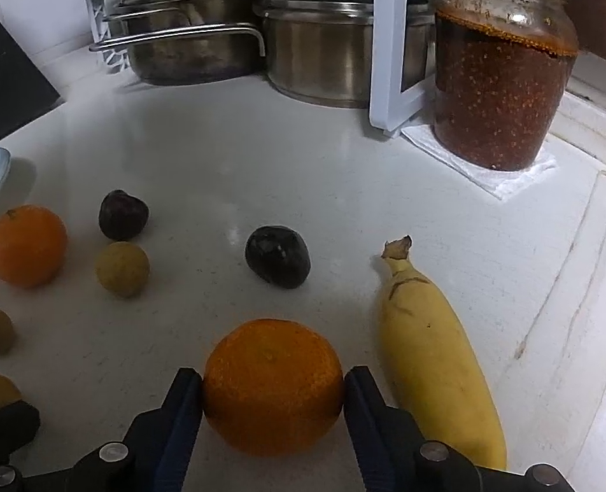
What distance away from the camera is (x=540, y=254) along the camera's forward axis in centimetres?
19.7

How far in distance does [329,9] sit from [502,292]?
9.19 inches

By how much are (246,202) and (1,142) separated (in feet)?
1.081

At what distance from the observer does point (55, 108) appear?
381 mm

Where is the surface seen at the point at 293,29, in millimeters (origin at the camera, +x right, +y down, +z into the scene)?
(-4, -177, 287)

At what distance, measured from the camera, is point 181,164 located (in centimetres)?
26.1

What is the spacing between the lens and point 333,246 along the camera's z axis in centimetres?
20.0

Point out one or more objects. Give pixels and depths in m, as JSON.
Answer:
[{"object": "banana", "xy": [438, 384], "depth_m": 0.118}]

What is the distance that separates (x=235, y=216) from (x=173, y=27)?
247mm

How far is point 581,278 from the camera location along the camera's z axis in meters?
0.183

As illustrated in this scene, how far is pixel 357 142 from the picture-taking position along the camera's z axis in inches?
11.04

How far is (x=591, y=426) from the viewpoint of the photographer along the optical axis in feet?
0.398

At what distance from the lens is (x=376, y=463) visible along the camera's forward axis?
8.0 cm

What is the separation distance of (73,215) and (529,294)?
27.2 cm

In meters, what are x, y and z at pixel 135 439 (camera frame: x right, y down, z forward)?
(-0.039, 0.045, 0.078)

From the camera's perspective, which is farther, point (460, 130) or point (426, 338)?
point (460, 130)

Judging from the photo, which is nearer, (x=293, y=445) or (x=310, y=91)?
(x=293, y=445)

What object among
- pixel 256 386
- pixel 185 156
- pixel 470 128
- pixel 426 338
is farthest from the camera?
pixel 185 156
